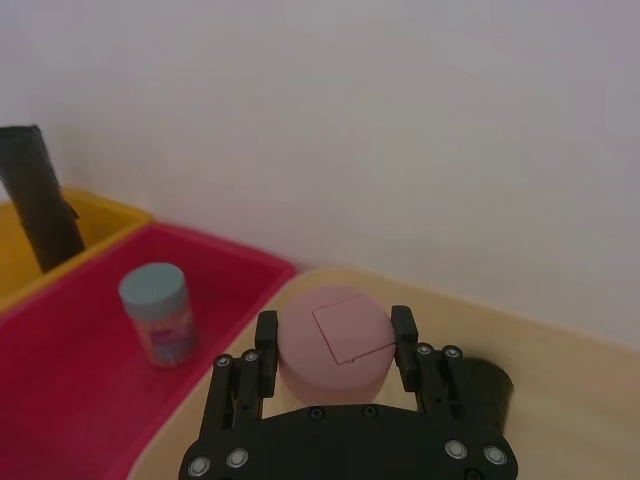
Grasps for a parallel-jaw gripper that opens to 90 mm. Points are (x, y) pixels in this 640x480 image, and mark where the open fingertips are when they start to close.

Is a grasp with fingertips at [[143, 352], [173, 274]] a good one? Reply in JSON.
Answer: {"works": true}

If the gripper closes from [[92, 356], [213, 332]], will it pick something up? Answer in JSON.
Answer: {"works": false, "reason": "slips"}

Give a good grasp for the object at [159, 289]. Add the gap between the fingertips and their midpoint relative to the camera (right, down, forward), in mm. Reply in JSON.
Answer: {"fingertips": [[115, 324], [201, 295]], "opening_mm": 70, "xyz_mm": [-135, 58, 328]}

